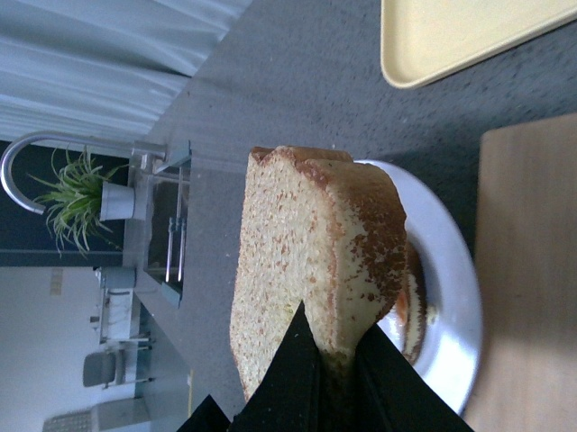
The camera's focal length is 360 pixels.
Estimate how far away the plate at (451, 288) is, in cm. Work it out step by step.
Physical size ≈ 13.1 cm
Edges: (402, 168), (467, 400)
Size in pixels = sqrt((467 - 402)^2 + (400 - 168)^2) = 241 px
Depth = focal length * physical size / size in pixels = 360 * 13.1 / 241 = 19.6 cm
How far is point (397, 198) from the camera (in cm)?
8.1
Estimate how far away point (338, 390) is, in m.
0.07
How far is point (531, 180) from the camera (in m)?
0.17
